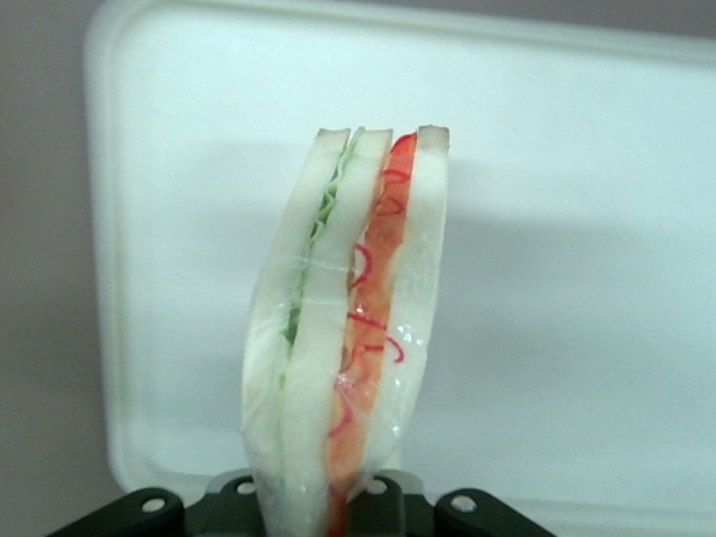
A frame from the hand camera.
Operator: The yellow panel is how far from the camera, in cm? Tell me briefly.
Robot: I can't spot any yellow panel.
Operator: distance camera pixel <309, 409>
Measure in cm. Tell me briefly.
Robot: The camera is separated from pixel <309, 409> by 11.4 centimeters.
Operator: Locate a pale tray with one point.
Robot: <605, 287>
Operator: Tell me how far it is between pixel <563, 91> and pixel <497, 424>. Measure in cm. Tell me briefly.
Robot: The real-world distance between pixel <563, 91> and pixel <497, 424> is approximately 17.6 centimeters.
